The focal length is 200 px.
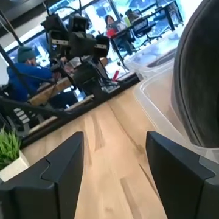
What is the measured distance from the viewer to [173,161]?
0.252 feet

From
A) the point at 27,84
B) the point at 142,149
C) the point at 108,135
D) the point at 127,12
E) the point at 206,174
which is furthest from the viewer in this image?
the point at 127,12

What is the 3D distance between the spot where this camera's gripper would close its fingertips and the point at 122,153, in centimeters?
31.6

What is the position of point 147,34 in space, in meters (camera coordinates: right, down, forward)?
(0.732, -1.449, 3.867)

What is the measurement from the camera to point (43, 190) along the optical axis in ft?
0.164

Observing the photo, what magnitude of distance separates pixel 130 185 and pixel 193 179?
0.928ft

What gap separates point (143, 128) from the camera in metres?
0.454

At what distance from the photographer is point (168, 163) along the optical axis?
8.0cm

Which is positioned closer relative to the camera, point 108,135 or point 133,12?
point 108,135

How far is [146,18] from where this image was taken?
3789 millimetres

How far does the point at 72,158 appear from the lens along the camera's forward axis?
0.246ft

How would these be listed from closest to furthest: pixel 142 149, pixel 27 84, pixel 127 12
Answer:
pixel 142 149, pixel 27 84, pixel 127 12

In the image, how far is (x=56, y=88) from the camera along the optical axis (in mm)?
1719

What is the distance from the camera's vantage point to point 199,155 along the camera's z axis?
0.252ft

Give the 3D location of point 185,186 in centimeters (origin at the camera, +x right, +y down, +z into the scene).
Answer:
(2.6, 2.7, 6.9)

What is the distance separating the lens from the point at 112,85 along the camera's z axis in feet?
2.516

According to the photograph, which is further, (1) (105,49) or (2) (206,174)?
(1) (105,49)

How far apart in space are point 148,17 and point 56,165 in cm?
419.4

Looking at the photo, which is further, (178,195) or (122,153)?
(122,153)

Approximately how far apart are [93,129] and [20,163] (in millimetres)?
215

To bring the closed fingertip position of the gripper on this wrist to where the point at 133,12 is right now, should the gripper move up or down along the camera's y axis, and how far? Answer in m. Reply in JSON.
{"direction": "up", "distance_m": 1.853}

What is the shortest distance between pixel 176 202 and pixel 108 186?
29.5cm

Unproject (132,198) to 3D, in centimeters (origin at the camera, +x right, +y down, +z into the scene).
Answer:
(3.5, 13.7, 30.3)

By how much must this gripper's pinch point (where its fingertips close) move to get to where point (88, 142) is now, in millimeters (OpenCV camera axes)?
(-63, 69, 419)

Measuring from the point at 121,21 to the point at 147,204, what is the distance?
12.926 feet

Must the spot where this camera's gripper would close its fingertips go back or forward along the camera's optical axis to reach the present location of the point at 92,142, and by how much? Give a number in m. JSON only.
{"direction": "forward", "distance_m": 0.410}

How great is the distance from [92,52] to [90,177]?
14.18 inches
